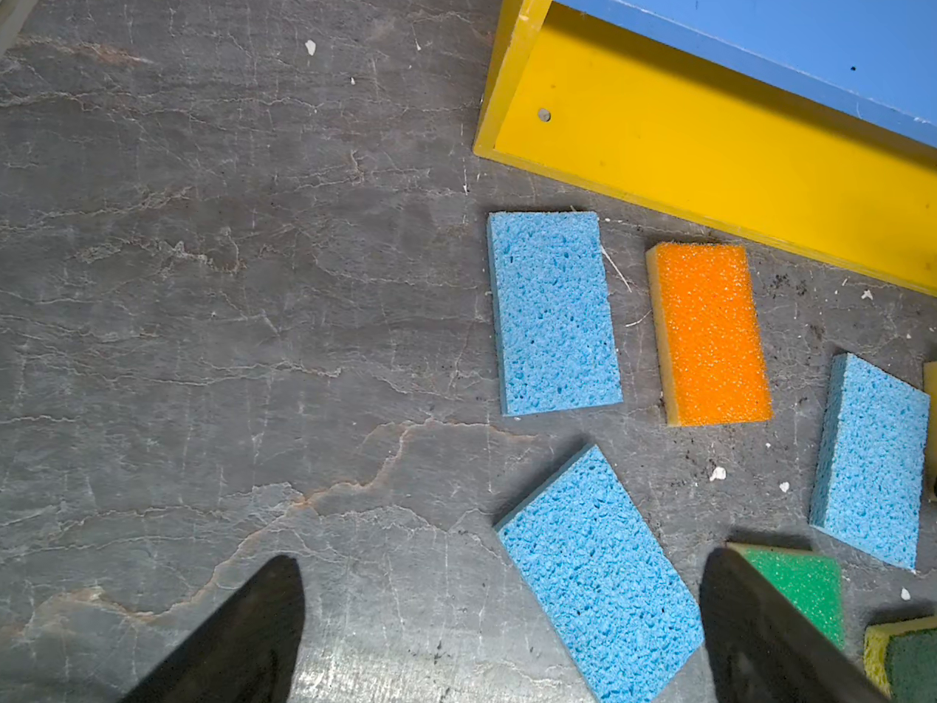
In 'from the camera, the scourer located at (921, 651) is on the ___ of the orange sponge located at (700, 279)', which option is incorrect, right or left?

Left.

Would the scourer survive a crop that discards the right half of the image?

No.

To check whether a tray fits between them, you run a ruler from the light blue sponge located at (877, 408) toward the orange sponge located at (700, 279). Which way in the picture does it point, right or left?

Left.

